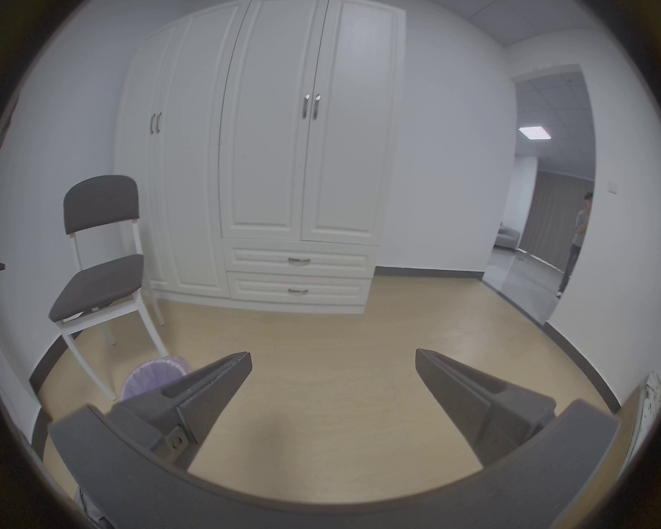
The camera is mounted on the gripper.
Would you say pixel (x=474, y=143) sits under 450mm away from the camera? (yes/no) no
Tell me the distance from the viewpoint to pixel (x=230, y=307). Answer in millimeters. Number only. 991
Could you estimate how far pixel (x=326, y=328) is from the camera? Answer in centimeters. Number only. 94.7
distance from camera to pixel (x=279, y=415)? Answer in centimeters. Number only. 49.8
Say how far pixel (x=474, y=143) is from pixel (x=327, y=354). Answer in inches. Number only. 79.6
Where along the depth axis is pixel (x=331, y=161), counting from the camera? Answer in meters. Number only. 0.707
